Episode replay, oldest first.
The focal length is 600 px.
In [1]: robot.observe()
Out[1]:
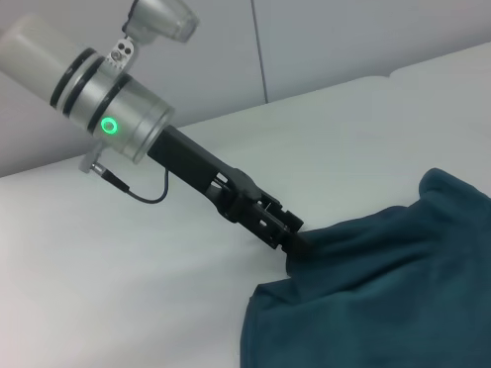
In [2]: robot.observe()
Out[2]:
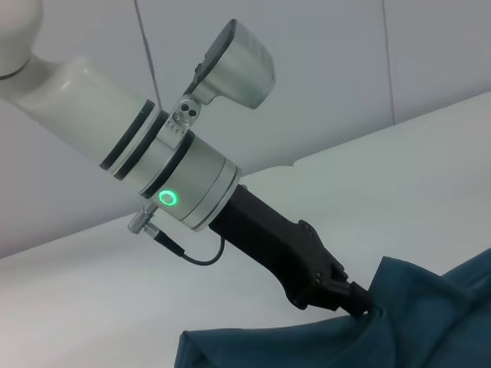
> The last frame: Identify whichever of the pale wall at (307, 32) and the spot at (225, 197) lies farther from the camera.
The pale wall at (307, 32).
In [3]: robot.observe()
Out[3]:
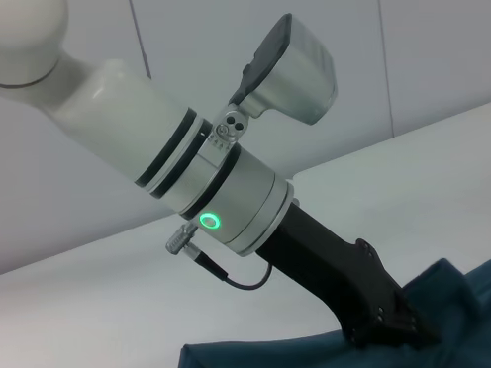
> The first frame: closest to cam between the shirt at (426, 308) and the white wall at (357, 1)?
The shirt.
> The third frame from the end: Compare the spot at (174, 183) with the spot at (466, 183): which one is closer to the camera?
The spot at (466, 183).
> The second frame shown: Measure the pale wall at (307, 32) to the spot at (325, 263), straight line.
49.2 centimeters.
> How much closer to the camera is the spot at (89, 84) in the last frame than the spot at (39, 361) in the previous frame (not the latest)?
17.3 centimeters.
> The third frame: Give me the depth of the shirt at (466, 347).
46.0 centimeters.
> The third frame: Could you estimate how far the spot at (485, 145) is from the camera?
86.8 centimeters.
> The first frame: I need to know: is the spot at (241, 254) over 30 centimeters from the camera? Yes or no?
Yes.
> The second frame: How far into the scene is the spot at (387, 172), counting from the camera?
80.0 centimeters.
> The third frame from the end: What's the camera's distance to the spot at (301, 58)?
81.2 centimeters.
